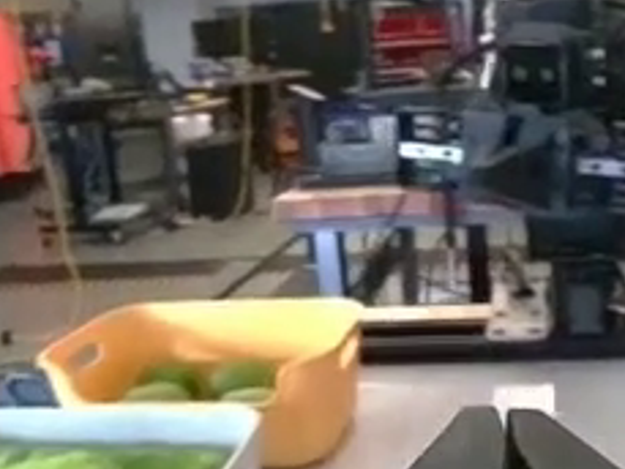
Relative to pixel [405, 124], pixel [23, 323] is further back by 3.51m.
The distance between the lens and pixel [260, 64] is 4.92m.
Relative to the camera, pixel [178, 104] sits at a depth of 5.02m.
Relative to the camera, pixel [200, 115] sits at a depth of 5.01m.
The distance between the lens and pixel [45, 224] is 5.07m.
The actual distance between pixel [45, 224] and pixel [200, 115] is close to 1.04m.
From where the picture was taken, pixel [31, 154] is about 5.06m away.
